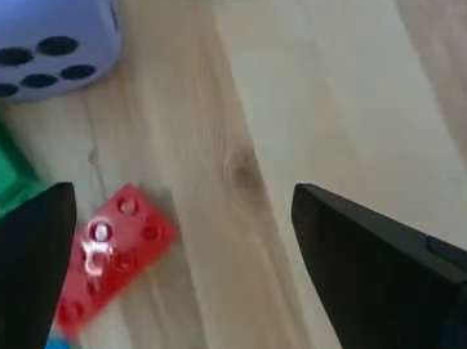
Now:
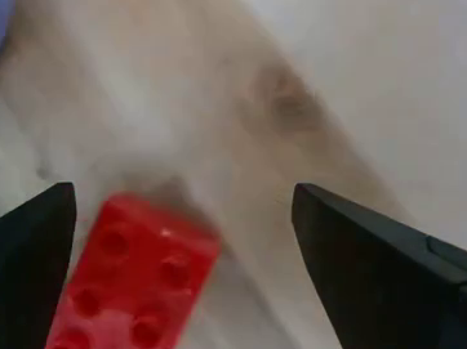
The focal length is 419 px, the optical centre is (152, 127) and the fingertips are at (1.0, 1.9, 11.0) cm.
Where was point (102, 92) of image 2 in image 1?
[147, 129]
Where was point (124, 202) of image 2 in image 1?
[137, 190]
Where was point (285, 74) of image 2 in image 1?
[250, 156]
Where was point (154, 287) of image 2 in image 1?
[135, 238]
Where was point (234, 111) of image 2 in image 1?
[215, 166]
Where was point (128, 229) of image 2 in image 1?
[133, 203]
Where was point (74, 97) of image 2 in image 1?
[129, 125]
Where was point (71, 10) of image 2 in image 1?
[146, 78]
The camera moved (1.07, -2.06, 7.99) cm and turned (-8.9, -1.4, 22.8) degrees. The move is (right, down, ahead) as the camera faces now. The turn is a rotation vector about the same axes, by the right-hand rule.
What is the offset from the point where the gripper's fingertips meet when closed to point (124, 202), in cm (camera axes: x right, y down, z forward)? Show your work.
Same point in image 1: (137, 190)
Lens distortion: small
With the camera's turn undone = (137, 190) rotated by (8.9, 1.4, -22.8) degrees = (160, 125)
Shift in y = 125 − 202 = -77 px
Pixels from centre = 125 − 127 = -2 px
Depth = (focal length × move down − pixels from centre × move ahead) ÷ shift = (419 × (-2.06) − (-2) × 7.99) ÷ (-77) = (-863.14 − (-15.98)) ÷ (-77) = -847.16 ÷ (-77) = 11.0 cm
Right of the camera = (x − centre x) × depth ÷ focal length = (124 − 152) × 11.0 ÷ 419 = -0.7 cm
Down from the camera = (y − centre y) × depth ÷ focal length = (202 − 127) × 11.0 ÷ 419 = 2.0 cm
From the fingertips = (right, down, depth) − fingertips = (-0.7, 2.0, 11.0) − (1.0, 1.9, 11.0) = (-1.7, 0.1, 0.0) cm
Would the fingertips close on that exact spot? yes
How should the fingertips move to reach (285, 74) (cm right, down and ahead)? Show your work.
Same point in image 1: (250, 156)
Lens distortion: small
With the camera's turn undone = (250, 156) rotated by (8.9, 1.4, -22.8) degrees = (252, 49)
Shift in x = 252 − 285 = -33 px
Pixels from centre = 252 − 152 = 100 px
Depth = (focal length × move right − pixels from centre × move ahead) ÷ shift = (419 × 1.07 − 100 × 7.99) ÷ (-33) = (448.33 − 799) ÷ (-33) = -350.67 ÷ (-33) = 10.6 cm
Right of the camera = (x − centre x) × depth ÷ focal length = (285 − 152) × 10.6 ÷ 419 = 3.4 cm
Down from the camera = (y − centre y) × depth ÷ focal length = (74 − 127) × 10.6 ÷ 419 = -1.3 cm
From the fingertips = (right, down, depth) − fingertips = (3.4, -1.3, 10.6) − (1.0, 1.9, 11.0) = (2.4, -3.2, -0.4) cm
Would the fingertips close on that exact spot? no
